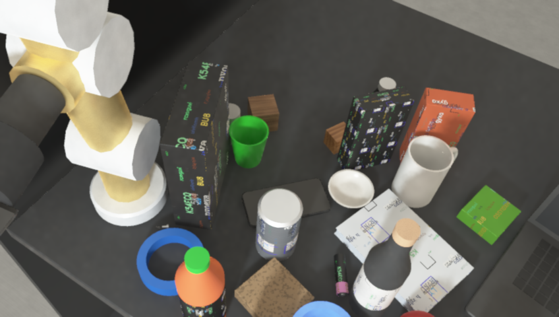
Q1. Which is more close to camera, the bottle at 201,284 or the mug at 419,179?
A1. the bottle

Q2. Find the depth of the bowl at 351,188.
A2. 35.6 inches

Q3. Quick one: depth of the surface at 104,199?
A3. 32.3 inches

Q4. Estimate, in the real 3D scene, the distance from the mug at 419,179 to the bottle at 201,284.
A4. 16.0 inches

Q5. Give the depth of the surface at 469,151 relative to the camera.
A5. 38.5 inches

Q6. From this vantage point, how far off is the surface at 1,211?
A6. 18.5 inches

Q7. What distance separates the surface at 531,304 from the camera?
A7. 31.0 inches

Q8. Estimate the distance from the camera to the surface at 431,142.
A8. 33.7 inches

